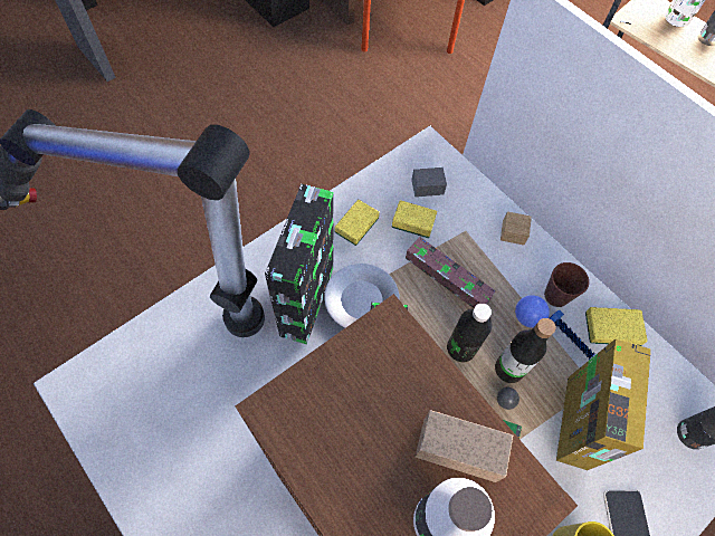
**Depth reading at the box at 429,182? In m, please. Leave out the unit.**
1.33

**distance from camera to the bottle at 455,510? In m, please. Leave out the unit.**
0.43

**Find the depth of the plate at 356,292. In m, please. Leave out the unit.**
1.24

